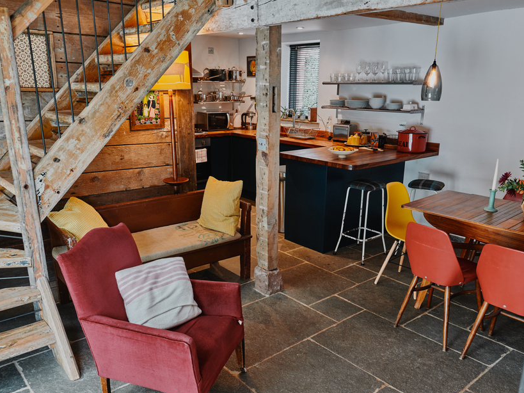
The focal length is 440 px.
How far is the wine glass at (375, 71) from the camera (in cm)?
578.5
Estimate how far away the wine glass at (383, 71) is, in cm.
577.0
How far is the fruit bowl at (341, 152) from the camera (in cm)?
471.1
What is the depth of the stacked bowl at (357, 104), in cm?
585.5
